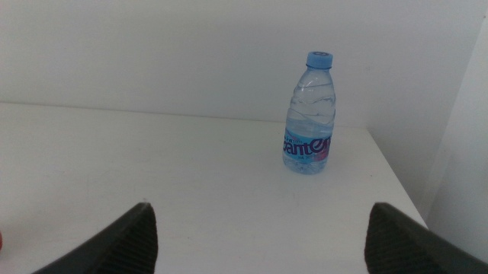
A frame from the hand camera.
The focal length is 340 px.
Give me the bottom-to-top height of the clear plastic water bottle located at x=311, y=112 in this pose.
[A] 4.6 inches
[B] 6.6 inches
[B]
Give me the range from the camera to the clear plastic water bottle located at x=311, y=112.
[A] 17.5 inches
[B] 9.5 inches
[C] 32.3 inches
[A]
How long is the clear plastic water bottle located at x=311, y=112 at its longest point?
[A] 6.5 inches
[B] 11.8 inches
[A]
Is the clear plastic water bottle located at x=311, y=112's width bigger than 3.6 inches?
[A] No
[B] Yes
[A]
